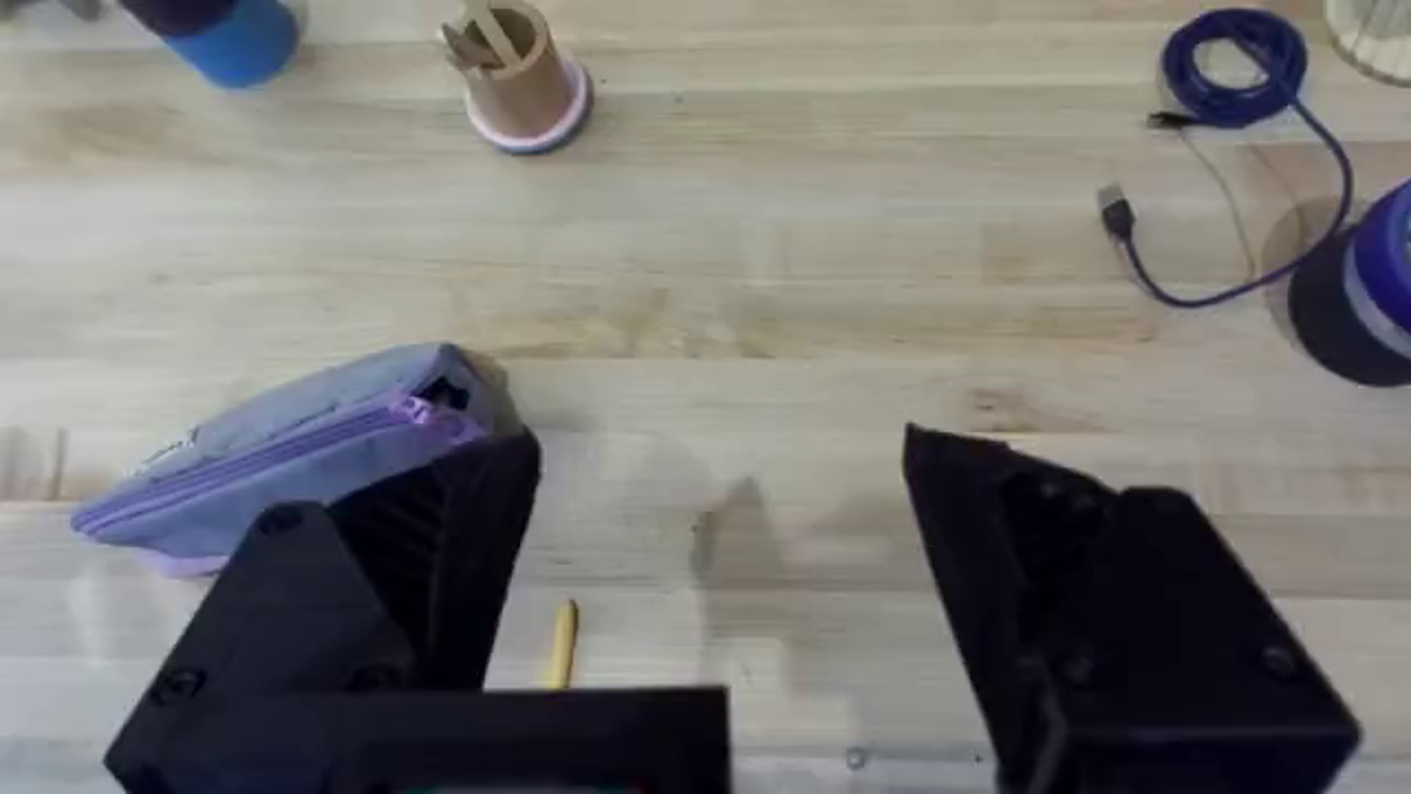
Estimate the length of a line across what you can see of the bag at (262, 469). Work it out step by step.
Actual size ≈ 20.3 cm
Edges: (114, 544), (470, 365)
Apparent size = √((470 - 114)² + (544 - 365)²) = 398 px
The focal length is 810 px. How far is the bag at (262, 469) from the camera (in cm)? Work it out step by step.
Distance from the camera = focal length × actual size / apparent size = 810 × 20.3 / 398 = 41.3 cm
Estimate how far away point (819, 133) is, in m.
0.52
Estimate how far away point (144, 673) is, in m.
0.48
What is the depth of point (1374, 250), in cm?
41.4
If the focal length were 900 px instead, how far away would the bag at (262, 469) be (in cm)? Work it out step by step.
Distance from the camera = focal length × actual size / apparent size = 900 × 20.3 / 398 = 45.9 cm
